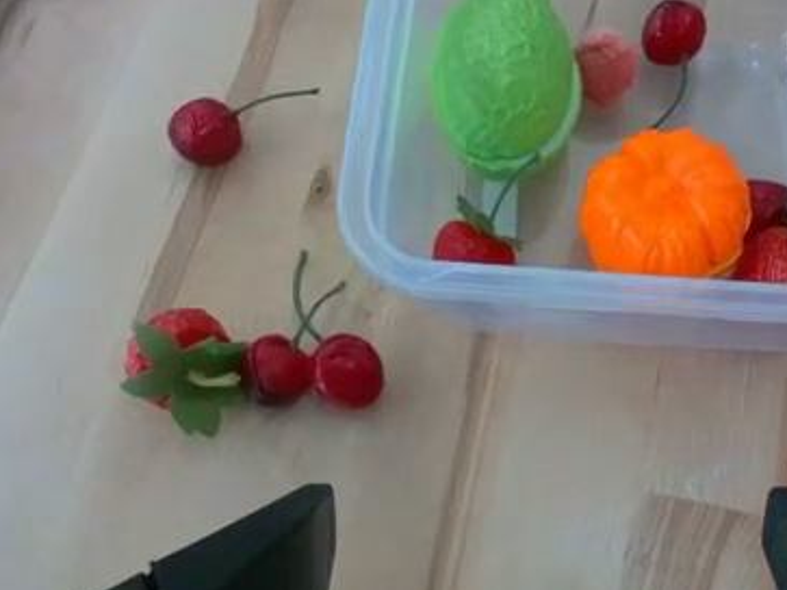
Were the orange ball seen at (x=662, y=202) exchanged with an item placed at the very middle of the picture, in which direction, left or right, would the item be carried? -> Right.
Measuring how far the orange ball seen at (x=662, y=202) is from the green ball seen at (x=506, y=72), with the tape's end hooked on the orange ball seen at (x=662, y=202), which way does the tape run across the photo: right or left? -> Left.
